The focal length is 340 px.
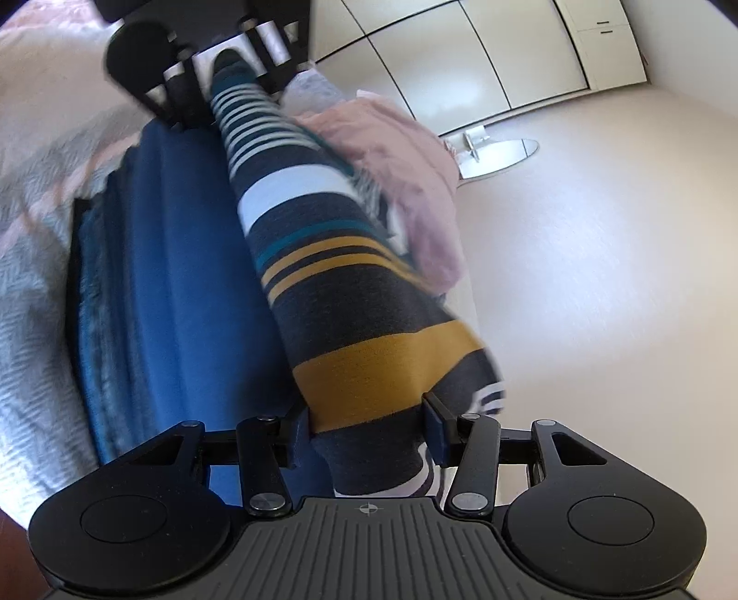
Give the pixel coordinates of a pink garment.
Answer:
(406, 176)

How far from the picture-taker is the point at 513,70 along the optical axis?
1.661 meters

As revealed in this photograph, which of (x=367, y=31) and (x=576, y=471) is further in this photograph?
(x=367, y=31)

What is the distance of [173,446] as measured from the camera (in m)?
0.076

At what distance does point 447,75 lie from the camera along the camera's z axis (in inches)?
67.99

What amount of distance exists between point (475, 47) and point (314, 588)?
7.914 ft

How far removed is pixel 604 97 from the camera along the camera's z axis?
1676 millimetres

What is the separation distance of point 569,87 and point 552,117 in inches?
14.08

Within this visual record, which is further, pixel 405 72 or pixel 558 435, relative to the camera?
pixel 405 72

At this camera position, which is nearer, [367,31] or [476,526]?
[476,526]

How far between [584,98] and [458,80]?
982 millimetres

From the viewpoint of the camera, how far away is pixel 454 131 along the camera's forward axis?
6.391 ft

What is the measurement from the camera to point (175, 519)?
0.046m

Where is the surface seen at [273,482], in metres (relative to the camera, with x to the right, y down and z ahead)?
(-0.021, 0.034, 0.064)

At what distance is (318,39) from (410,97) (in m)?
0.706

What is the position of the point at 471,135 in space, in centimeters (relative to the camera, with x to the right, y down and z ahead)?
(61.8, -115.7, 187.8)

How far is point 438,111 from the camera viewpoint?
6.251ft

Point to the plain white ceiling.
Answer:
(600, 277)

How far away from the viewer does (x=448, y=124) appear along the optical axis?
1.966m

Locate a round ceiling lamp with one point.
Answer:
[498, 155]
